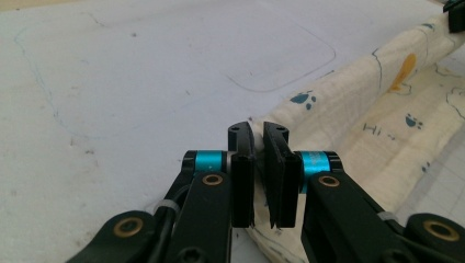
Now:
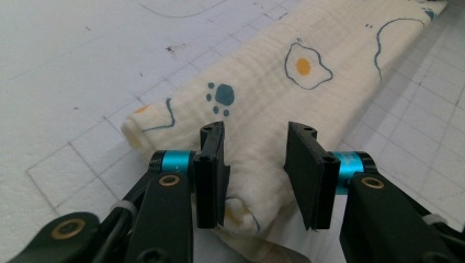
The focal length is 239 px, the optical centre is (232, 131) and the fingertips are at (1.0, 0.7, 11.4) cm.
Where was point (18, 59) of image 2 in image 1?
[137, 112]
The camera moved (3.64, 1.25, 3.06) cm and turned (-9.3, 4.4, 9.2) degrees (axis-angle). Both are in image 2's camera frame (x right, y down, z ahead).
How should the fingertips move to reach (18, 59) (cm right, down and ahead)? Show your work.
In image 1: (137, 112)
Lens distortion: small
Without the rotation = (137, 112) rotated by (9.3, -4.4, -9.2) degrees = (108, 89)
Shift in x = 108 - 18 = 90 px
Pixels from centre = 108 - 232 = -124 px
Depth = (focal length * move right - pixels from centre * move ahead) / shift = (239 * 3.64 - (-124) * 3.06) / 90 = (869.96 - (-379.44)) / 90 = 1249.4 / 90 = 13.9 cm
Right of the camera ~ -12.6 cm
Down from the camera ~ -4.2 cm
Offset = (right, down, depth) - fingertips = (-12.6, -4.2, 13.9) - (1.0, 0.7, 11.4) = (-13.6, -4.9, 2.5) cm
Between the fingers? no
